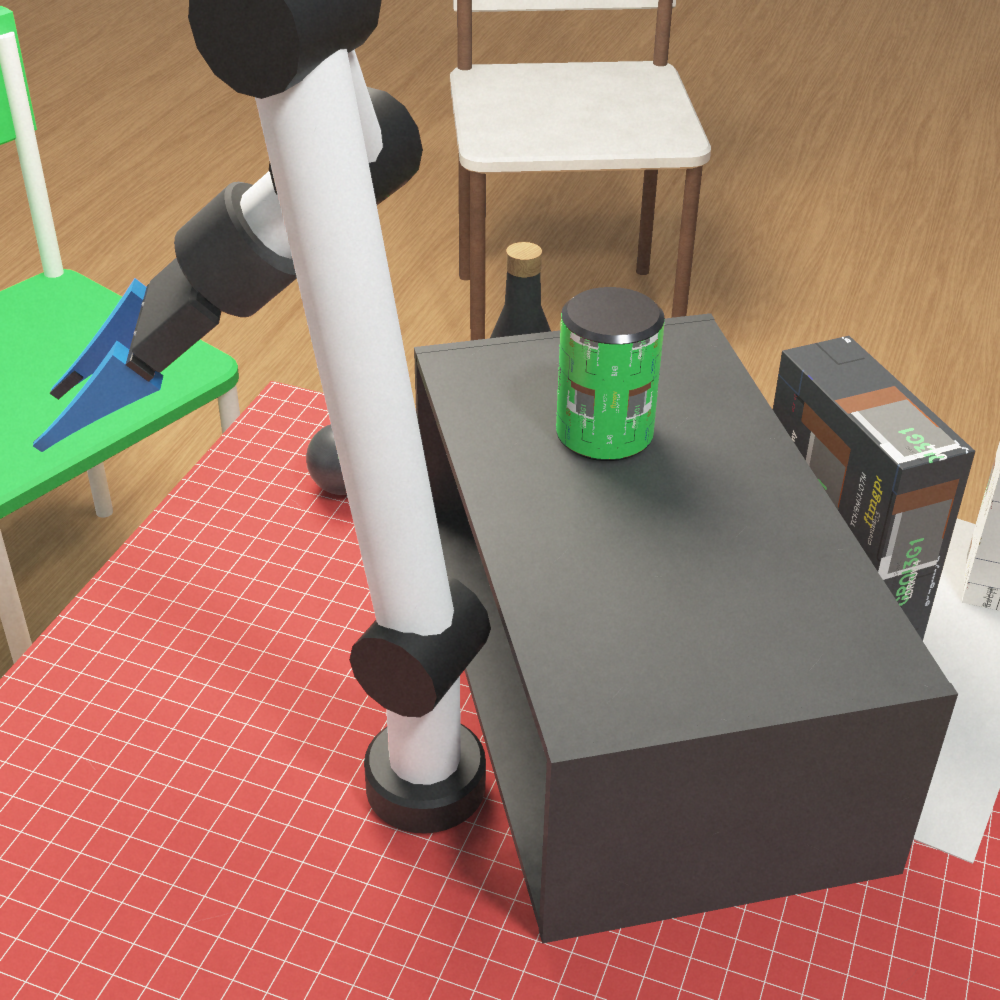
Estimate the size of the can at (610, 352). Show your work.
Real size ≈ 12.7 cm
Edge pixels: (603, 460), (615, 287)
Apparent size = √((615 - 603)² + (460 - 287)²) = 173 px
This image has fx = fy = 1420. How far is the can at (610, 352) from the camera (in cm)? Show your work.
Distance = focal length · real size / apparent size = 1420 · 12.7 / 173 = 104.2 cm
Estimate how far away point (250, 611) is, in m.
1.188
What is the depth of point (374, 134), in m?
0.839
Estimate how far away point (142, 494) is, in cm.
243.4
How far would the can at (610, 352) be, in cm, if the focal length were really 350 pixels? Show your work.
Distance = focal length · real size / apparent size = 350 · 12.7 / 173 = 25.7 cm
